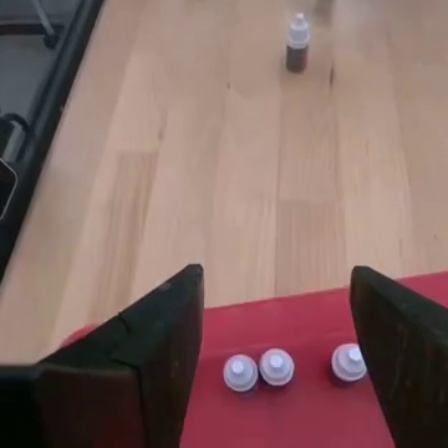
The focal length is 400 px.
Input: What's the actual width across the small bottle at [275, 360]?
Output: 0.6 inches.
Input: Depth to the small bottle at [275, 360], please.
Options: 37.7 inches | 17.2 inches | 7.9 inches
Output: 7.9 inches
